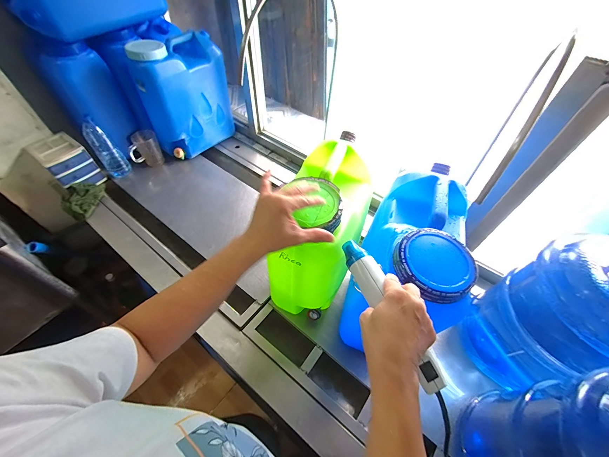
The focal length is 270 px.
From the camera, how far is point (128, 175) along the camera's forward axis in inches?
45.11

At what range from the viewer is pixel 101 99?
3.232 ft

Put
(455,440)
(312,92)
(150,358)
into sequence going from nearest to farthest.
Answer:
(150,358) → (455,440) → (312,92)

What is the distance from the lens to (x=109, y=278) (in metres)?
1.243

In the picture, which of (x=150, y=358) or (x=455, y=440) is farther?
(x=455, y=440)

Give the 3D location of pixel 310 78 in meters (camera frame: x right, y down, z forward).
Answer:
(0.031, -0.798, 1.415)

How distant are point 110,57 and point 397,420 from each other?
4.247 feet

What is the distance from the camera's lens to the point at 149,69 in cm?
90.5

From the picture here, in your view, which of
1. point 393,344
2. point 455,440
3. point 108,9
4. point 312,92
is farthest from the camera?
point 312,92

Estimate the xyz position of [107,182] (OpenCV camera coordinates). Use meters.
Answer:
(-0.823, -0.193, 1.115)

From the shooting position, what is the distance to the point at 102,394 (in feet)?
0.790

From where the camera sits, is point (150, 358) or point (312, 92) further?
point (312, 92)

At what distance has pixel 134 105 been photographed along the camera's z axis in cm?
102.8

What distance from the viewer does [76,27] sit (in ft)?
2.793

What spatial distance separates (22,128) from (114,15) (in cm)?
51.7

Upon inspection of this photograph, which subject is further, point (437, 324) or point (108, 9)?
point (108, 9)

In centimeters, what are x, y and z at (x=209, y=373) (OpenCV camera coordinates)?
(-45.8, 70.4, 129.0)

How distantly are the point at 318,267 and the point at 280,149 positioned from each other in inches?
33.88

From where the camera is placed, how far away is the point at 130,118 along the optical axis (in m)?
1.062

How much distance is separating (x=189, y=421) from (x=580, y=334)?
60.0 cm

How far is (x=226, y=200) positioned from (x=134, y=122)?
1.633 feet

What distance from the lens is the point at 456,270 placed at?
1.321 ft

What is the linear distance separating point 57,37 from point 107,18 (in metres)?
0.166
